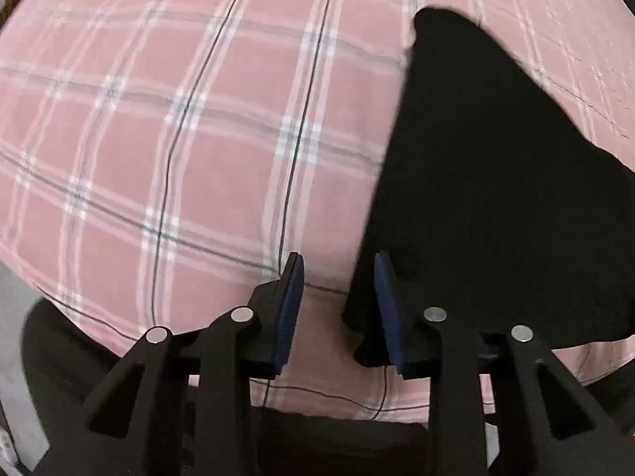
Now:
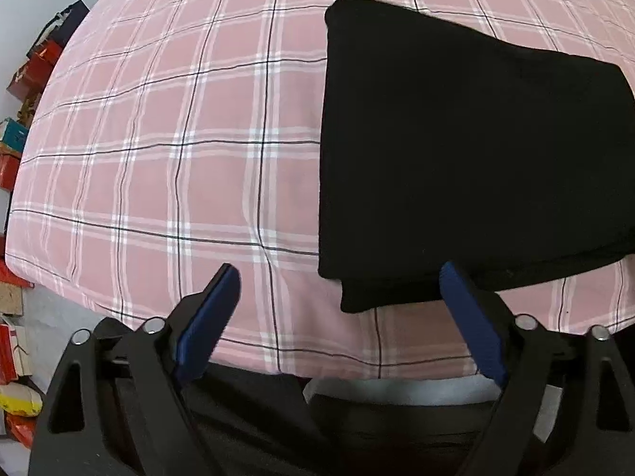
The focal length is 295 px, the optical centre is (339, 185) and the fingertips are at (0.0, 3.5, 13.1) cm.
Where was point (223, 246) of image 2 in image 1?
[223, 261]
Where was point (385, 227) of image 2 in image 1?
[424, 278]
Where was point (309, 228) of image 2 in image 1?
[340, 262]
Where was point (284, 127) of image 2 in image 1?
[328, 127]
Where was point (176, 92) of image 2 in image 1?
[191, 36]
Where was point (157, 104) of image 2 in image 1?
[162, 44]
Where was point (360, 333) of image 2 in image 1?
[369, 380]
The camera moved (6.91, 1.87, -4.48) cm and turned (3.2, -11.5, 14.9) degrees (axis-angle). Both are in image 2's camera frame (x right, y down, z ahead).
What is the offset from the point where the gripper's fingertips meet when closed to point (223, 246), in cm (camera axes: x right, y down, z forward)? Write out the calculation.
Match in image 1: (223, 261)
Lens distortion: small
Corrected for the turn = (223, 261) rotated by (-3.2, 11.5, -14.9) degrees = (309, 294)
Shift in x = 309 - 223 = 86 px
Pixels from centre = 309 - 339 = -30 px
Depth = (focal length · move right - pixels from centre · move ahead) / shift = (295 · 6.91 - (-30) · (-4.48)) / 86 = (2038.45 - 134.4) / 86 = 1904.05 / 86 = 22.1 cm
Right of the camera ≈ -9.3 cm
Down from the camera ≈ 4.9 cm
Offset = (right, down, depth) - fingertips = (-9.3, 4.9, 22.1) - (0.0, 3.5, 13.1) = (-9.3, 1.4, 9.0) cm
Would closing now pinch that exact spot? no
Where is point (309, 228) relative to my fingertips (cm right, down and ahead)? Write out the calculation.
Match in image 1: (340, 262)
Lens distortion: small
Corrected for the turn = (340, 262) rotated by (-3.2, 11.5, -14.9) degrees = (423, 271)
Shift in x = 423 - 309 = 114 px
Pixels from centre = 423 - 339 = 84 px
Depth = (focal length · move right - pixels from centre · move ahead) / shift = (295 · 6.91 - 84 · (-4.48)) / 114 = (2038.45 - (-376.32)) / 114 = 2414.77 / 114 = 21.2 cm
Right of the camera = (x - centre x) · depth / focal length = (309 - 339) · 21.2 / 295 = -2.2 cm
Down from the camera = (y - centre y) · depth / focal length = (228 - 185) · 21.2 / 295 = 3.1 cm
Offset = (right, down, depth) - fingertips = (-2.2, 3.1, 21.2) - (0.0, 3.5, 13.1) = (-2.2, -0.4, 8.1) cm
Would closing now pinch that exact spot? no
